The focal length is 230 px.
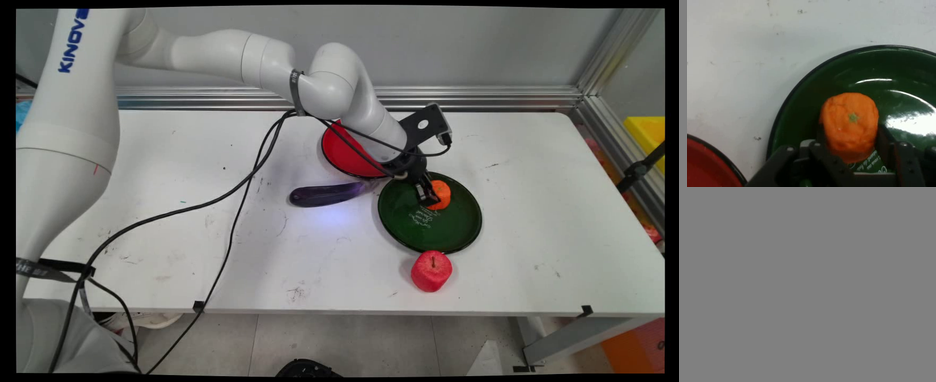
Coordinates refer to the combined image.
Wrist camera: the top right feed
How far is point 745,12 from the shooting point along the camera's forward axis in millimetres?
309

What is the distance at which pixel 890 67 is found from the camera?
250 mm

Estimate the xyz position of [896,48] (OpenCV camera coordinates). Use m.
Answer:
(0.086, -0.045, 0.240)

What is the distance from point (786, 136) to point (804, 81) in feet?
0.187

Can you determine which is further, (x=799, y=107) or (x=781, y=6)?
(x=781, y=6)

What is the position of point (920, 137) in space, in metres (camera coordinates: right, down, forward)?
(0.107, 0.044, 0.234)

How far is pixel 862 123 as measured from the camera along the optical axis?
168mm

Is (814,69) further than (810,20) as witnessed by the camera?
No

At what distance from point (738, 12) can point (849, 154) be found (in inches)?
9.44

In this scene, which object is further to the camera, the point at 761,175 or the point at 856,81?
the point at 856,81

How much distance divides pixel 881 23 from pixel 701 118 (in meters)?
0.238

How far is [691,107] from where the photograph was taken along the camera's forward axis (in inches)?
10.48

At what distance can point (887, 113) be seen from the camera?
0.244 meters

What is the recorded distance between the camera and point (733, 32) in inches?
11.77

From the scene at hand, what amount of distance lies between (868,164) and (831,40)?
0.486 ft

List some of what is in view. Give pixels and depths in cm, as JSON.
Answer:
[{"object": "orange", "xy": [849, 124], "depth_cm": 16.9}]

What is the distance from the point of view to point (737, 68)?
0.919 feet

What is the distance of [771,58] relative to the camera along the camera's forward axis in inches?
11.11
